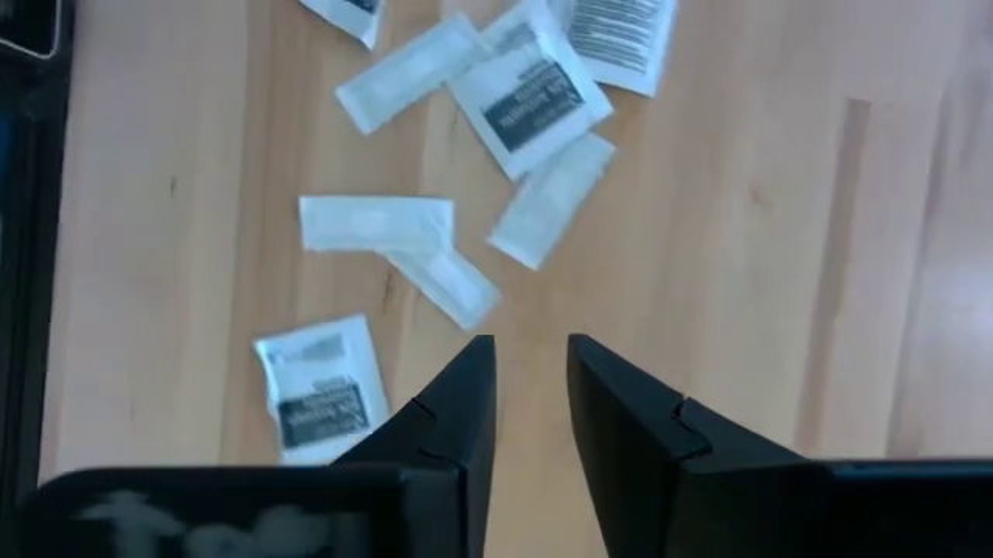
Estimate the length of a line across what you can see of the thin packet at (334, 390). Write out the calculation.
Real size ~ 4.7 cm
Opposite edges: (269, 407), (380, 379)
Apparent size = sqrt((380 - 269)**2 + (407 - 379)**2) = 114 px
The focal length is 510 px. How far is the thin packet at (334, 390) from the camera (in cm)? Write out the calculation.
Distance = focal length * real size / apparent size = 510 * 4.7 / 114 = 21.0 cm
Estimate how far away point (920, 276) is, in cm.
22.1
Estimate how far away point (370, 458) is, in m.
0.059
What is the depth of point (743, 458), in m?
0.060
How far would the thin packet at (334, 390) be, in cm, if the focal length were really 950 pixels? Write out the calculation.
Distance = focal length * real size / apparent size = 950 * 4.7 / 114 = 39.2 cm
